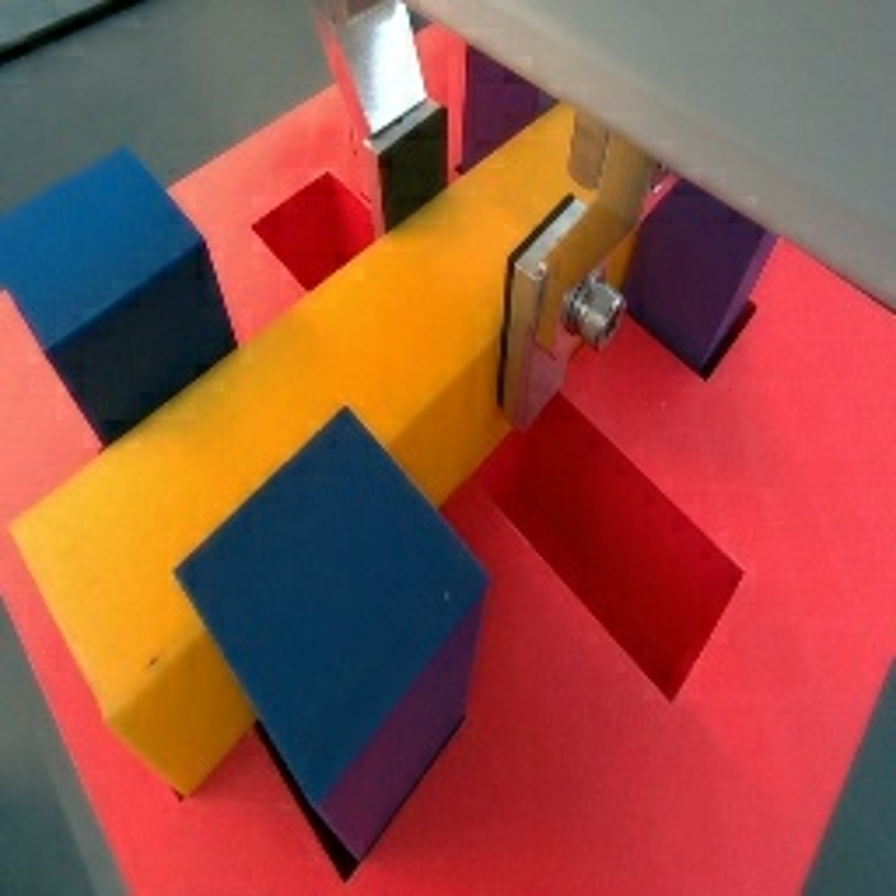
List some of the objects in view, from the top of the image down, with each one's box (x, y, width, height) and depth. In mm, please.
purple block: [462, 46, 91, 126]; 171 mm
red board with slots: [0, 94, 896, 802]; 161 mm
blue block: [0, 150, 234, 294]; 95 mm
purple block: [623, 182, 151, 192]; 149 mm
blue block: [178, 410, 308, 448]; 73 mm

